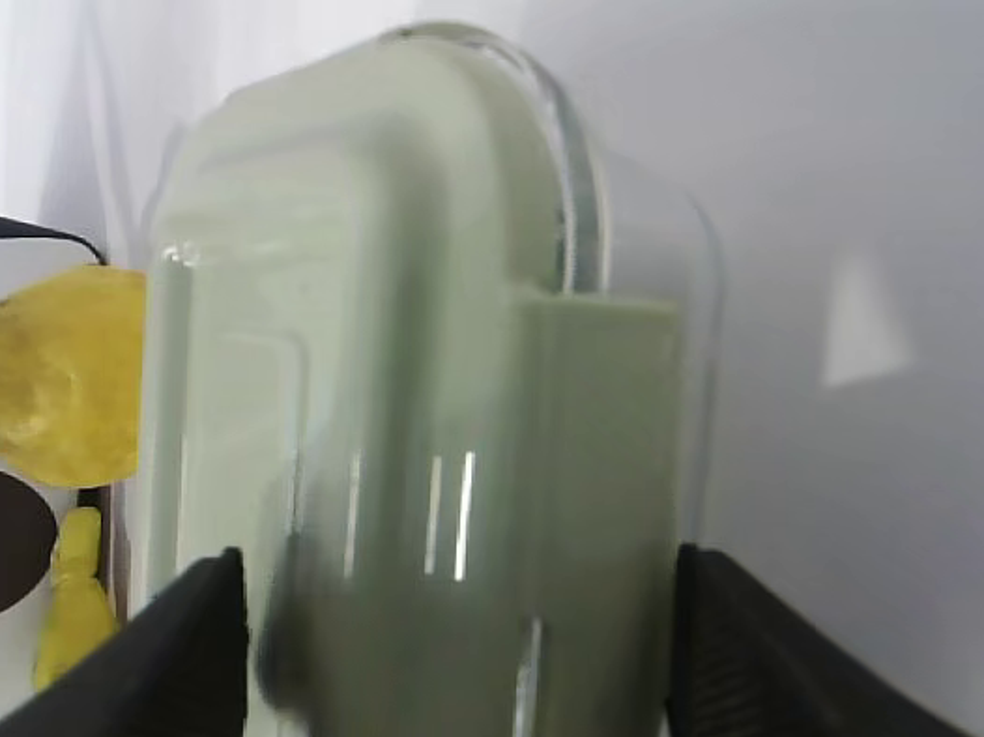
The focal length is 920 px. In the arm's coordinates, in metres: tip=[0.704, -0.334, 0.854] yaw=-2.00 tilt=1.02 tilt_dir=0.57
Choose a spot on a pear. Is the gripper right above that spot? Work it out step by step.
Pear: pixel (38, 369)
Spot straight below the gripper: (451, 607)
Offset right in the picture ≈ -0.181 m
Offset up in the picture ≈ 0.046 m
Picture right, in the arm's axes = (cos(yaw), sin(yaw)) = (cos(-2.00), sin(-2.00)) = (-0.416, -0.909)
Picture up, in the arm's axes = (-sin(yaw), cos(yaw)) = (0.909, -0.416)
Move = offset right × picture right + offset up × picture up = -0.181 × (-0.416, -0.909) + 0.046 × (0.909, -0.416) = (0.117, 0.145) m
Goal = tip + move = (0.704, -0.334) + (0.117, 0.145) = (0.821, -0.189) m
Length of the move = √(0.117² + 0.145²) = 0.186 m
Lined up (within 0.02 m)? 0.186 ≥ 0.02, so no
